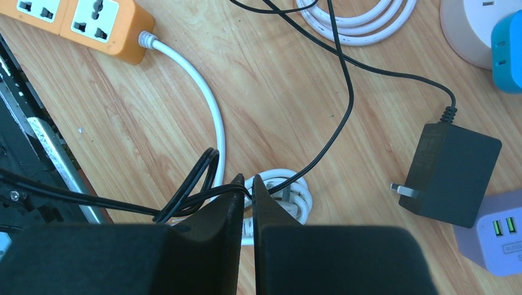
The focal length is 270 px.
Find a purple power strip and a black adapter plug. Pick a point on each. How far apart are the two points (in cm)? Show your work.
Purple power strip: pixel (490, 242), depth ~ 19.7 cm
Black adapter plug: pixel (442, 190), depth ~ 19.7 cm
Gap in the image plane ~ 5.3 cm
Depth gap = 19.7 - 19.7 = 0.0 cm
Total distance = sqrt(gap in the image plane**2 + depth gap**2) = sqrt(5.3**2 + 0.0**2) = 5.3 cm
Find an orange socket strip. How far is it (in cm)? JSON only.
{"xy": [102, 24], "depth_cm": 21.2}
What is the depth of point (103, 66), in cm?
24.6
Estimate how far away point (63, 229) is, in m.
0.034
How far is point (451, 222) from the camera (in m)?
0.199
